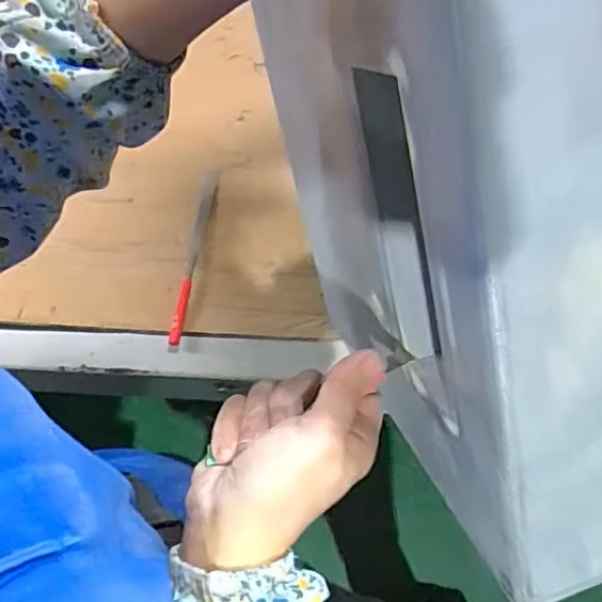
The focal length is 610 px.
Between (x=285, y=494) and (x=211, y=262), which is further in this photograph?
(x=211, y=262)

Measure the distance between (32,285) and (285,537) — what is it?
386 mm

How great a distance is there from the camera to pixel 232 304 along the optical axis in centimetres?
52.9

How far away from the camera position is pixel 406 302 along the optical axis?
302 mm

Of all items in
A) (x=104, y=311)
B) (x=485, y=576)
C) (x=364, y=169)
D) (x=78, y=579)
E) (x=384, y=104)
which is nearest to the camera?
(x=78, y=579)

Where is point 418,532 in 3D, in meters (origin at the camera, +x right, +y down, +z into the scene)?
(0.215, 0.421, 1.111)

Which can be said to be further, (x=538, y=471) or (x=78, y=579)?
(x=538, y=471)

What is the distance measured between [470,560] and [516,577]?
2.989 feet

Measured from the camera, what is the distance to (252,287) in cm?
53.5

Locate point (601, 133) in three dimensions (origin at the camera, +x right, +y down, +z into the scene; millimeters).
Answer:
(87, -48, 177)

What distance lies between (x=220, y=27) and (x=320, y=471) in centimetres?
50.8

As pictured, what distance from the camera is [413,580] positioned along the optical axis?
111.2cm

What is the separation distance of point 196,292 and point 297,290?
8.8cm

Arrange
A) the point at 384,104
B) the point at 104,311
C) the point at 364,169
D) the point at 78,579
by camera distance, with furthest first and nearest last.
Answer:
the point at 104,311, the point at 364,169, the point at 384,104, the point at 78,579

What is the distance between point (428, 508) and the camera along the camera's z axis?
1.111m

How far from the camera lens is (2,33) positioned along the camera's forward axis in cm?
21.1

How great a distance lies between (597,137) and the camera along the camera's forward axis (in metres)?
0.177

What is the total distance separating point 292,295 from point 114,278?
159mm

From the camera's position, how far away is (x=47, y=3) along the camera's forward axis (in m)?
0.213

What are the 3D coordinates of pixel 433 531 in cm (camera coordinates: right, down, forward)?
(24.1, 41.6, 110.5)

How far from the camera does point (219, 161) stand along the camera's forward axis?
57.6 centimetres

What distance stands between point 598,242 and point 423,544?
1034 mm

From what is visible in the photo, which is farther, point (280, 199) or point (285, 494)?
point (280, 199)
